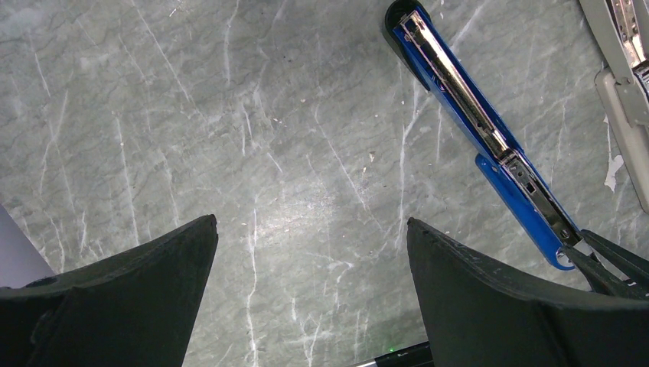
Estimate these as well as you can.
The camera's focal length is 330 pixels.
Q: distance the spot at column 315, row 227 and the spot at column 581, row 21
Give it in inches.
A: 10.3 inches.
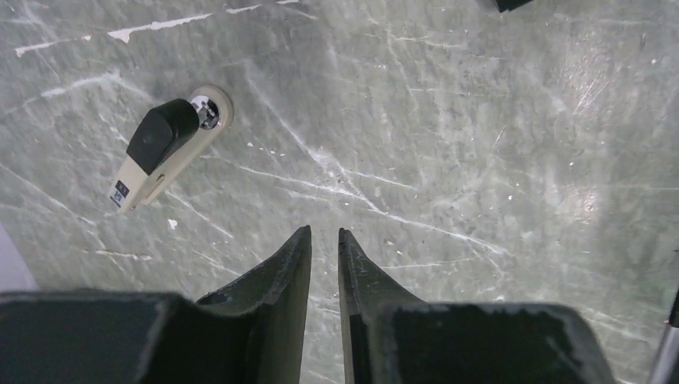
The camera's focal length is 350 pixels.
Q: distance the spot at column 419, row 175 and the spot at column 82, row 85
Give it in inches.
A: 12.3 inches.
